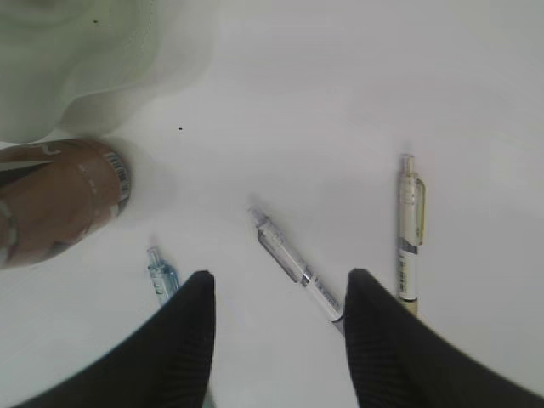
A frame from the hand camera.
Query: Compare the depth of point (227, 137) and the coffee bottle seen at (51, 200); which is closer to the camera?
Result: The coffee bottle seen at (51, 200)
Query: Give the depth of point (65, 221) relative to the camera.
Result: 20 cm
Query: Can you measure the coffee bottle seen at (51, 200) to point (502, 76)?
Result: 26 cm
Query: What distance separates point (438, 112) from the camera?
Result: 26 cm
